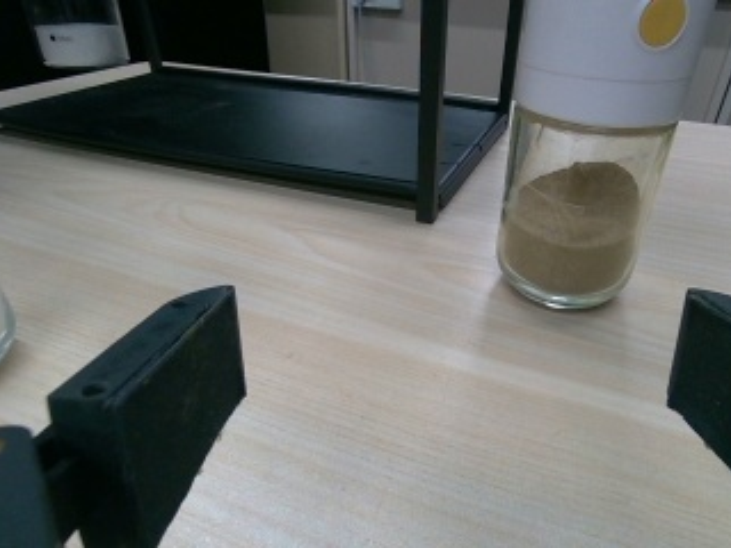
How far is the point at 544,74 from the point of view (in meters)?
0.164

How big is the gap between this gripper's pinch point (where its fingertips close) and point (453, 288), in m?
0.117

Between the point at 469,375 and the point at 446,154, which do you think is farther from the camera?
the point at 446,154

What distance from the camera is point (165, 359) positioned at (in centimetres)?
7.0

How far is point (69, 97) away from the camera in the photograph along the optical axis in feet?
1.560

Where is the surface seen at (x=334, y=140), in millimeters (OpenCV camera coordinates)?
(-22, -98, 367)

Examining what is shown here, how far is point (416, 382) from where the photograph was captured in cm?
17.8

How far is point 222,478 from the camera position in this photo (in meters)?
0.150

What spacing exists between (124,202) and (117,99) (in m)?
0.214

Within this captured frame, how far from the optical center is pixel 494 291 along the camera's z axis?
0.735ft

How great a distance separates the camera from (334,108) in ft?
1.435

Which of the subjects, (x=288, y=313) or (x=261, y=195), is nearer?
(x=288, y=313)

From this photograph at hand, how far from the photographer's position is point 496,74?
5.140 ft

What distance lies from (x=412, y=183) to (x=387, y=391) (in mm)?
142

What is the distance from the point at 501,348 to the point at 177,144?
0.938 ft

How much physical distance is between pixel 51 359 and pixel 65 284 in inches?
2.16

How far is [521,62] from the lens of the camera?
0.575 feet

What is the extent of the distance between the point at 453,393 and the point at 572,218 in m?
0.079

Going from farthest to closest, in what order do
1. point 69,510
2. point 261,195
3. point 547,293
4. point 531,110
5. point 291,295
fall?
point 261,195, point 291,295, point 547,293, point 531,110, point 69,510

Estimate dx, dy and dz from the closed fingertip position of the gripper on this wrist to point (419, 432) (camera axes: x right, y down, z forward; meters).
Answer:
(-0.001, 0.045, 0.049)

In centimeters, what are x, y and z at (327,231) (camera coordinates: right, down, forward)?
(-2.0, -2.3, 27.5)

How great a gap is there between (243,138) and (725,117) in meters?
1.502

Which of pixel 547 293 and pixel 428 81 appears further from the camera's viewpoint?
pixel 428 81

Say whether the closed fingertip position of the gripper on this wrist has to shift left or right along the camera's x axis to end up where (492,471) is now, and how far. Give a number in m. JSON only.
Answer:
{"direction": "right", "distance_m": 0.020}

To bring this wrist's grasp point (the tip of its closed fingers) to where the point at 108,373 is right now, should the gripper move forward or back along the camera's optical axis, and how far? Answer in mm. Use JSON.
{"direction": "back", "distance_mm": 45}

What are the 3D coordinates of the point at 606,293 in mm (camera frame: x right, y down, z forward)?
(101, 8, 200)

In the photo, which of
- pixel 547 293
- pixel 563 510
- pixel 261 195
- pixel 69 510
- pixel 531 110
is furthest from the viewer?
pixel 261 195
